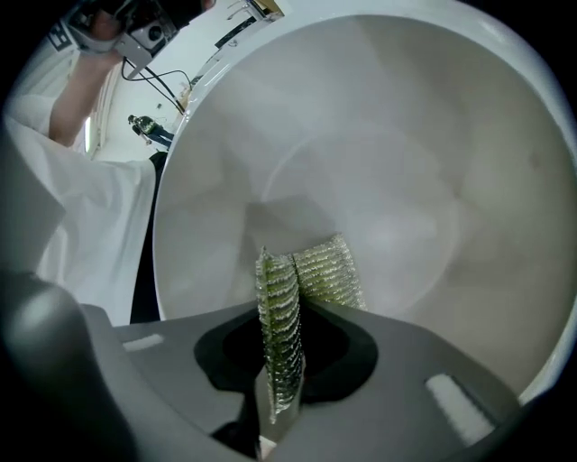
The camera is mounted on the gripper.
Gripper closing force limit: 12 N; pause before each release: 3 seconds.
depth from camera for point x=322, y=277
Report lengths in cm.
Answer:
10.3
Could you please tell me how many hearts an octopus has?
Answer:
An octopus has three hearts.
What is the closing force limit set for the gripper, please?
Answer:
12 N
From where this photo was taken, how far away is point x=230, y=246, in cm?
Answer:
11.2
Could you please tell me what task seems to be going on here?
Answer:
The gripper seems to be picking up or placing shiny mesh-like material inside a round container.
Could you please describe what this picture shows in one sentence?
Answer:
A wrist or hand-held gripper camera looks into a large, round, pale container, with shiny green-gold mesh-like material at the gripper's jaws and a person in white partly visible at the left.
